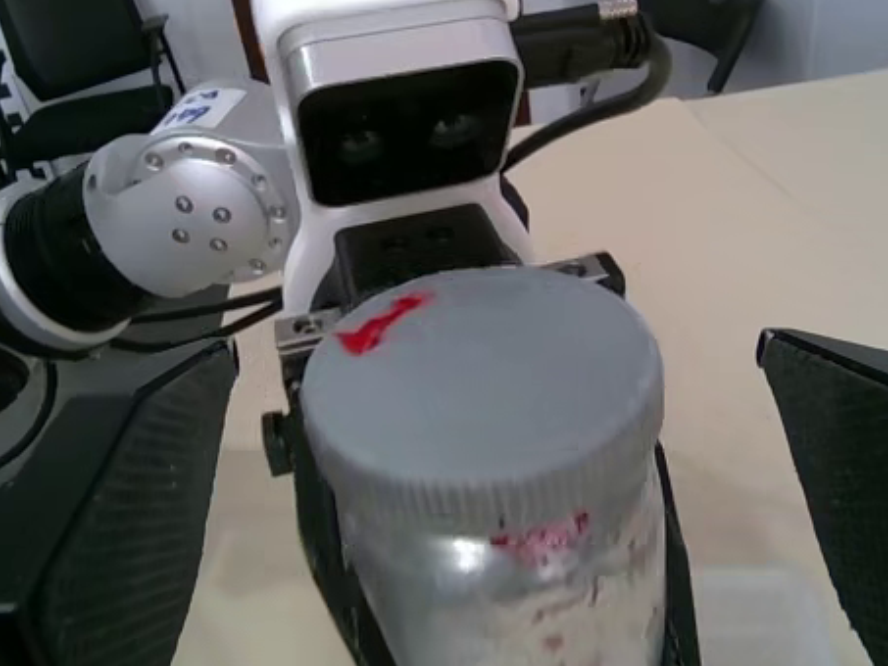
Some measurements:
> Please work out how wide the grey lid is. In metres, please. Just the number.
0.043
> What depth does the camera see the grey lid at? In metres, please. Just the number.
0.088
